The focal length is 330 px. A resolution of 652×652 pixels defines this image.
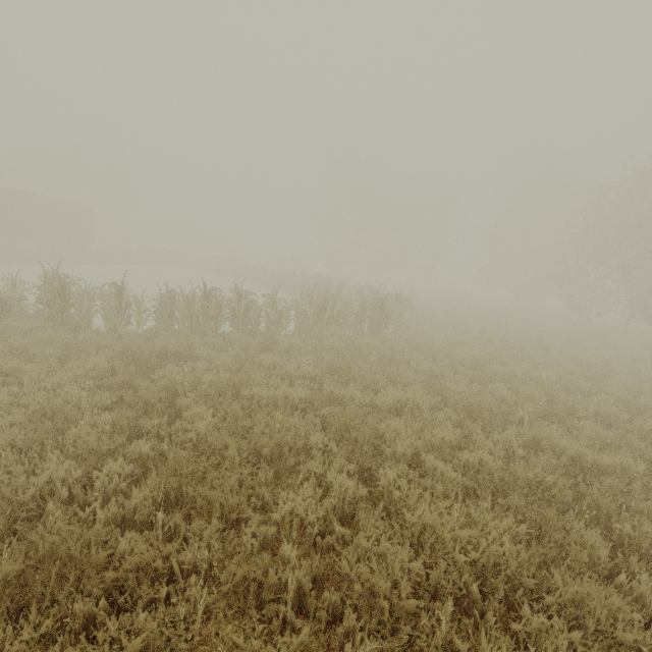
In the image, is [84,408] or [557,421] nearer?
[84,408]

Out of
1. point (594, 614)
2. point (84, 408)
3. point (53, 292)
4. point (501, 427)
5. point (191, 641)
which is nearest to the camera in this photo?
point (191, 641)

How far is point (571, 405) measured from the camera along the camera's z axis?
23.4 feet

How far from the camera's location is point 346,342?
36.0 ft

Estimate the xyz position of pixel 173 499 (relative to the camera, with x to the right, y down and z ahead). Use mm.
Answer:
(-1675, 1911, 3586)

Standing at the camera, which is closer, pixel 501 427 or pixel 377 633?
pixel 377 633

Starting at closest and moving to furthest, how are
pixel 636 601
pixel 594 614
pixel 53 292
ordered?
pixel 594 614
pixel 636 601
pixel 53 292

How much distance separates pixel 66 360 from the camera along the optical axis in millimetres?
7047

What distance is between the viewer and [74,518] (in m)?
3.27

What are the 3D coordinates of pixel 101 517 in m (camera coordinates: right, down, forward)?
(-2.28, 1.94, 3.30)

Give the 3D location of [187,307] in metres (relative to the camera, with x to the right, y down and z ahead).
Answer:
(-4.26, -0.58, 10.07)

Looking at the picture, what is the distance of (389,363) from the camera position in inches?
362

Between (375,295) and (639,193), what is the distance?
737 inches

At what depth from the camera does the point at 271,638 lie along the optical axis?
263cm

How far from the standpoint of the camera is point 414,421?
5699 mm

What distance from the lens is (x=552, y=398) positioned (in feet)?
25.3

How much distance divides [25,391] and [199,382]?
2693 millimetres

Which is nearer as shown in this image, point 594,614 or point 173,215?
point 594,614

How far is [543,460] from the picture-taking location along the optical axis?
4.78m
